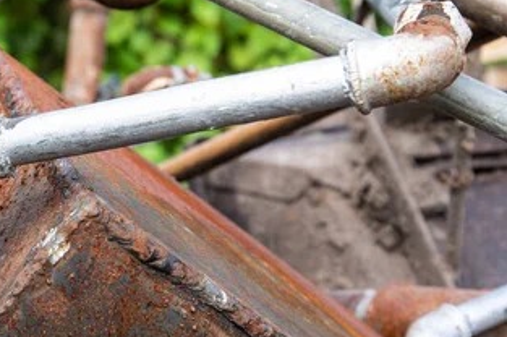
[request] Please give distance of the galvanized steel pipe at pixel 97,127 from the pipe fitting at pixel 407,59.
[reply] 173 mm
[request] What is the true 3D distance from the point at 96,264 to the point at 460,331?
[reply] 423 mm
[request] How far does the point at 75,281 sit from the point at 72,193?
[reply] 48 mm
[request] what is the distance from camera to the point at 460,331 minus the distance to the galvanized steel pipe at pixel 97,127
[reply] 311 mm
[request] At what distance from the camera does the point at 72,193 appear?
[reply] 982 mm
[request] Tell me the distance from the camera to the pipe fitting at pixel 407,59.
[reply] 987 mm
